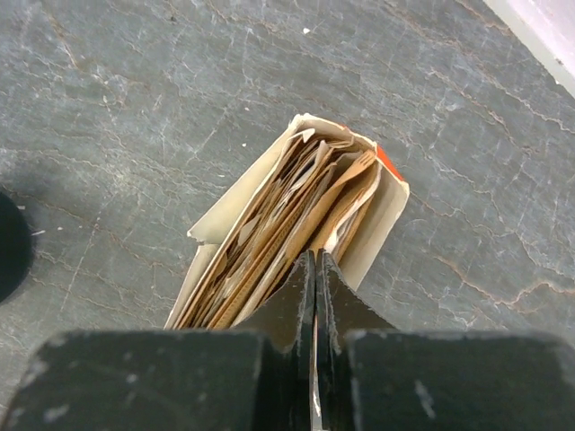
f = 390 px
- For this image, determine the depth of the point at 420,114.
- 11.6in
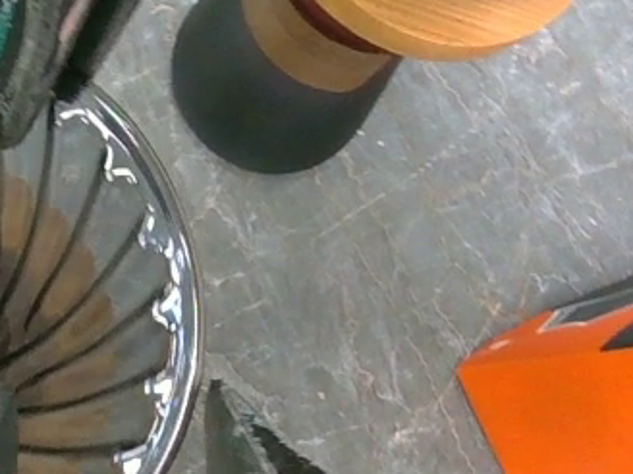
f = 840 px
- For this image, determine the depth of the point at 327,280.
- 14.8in
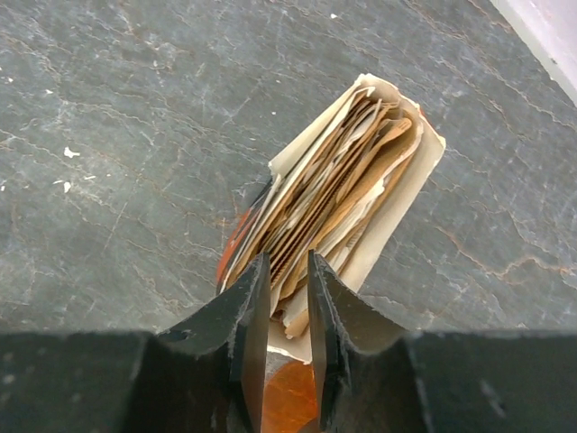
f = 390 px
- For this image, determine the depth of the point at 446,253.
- 13.3in
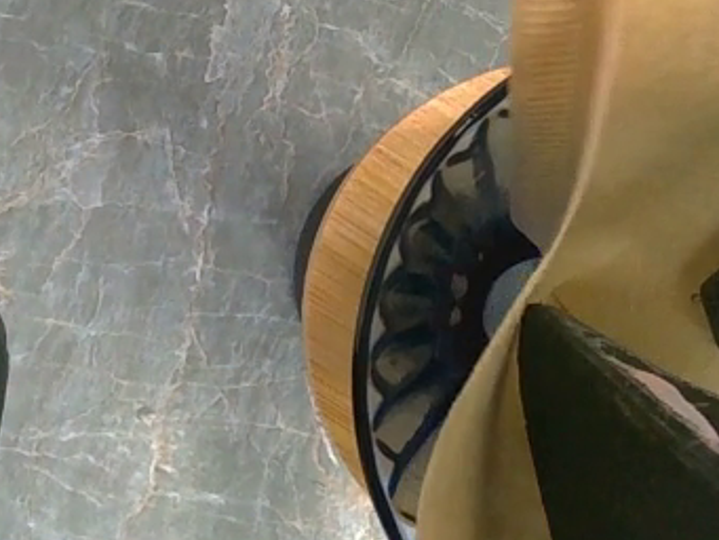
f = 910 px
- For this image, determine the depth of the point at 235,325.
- 12.3in
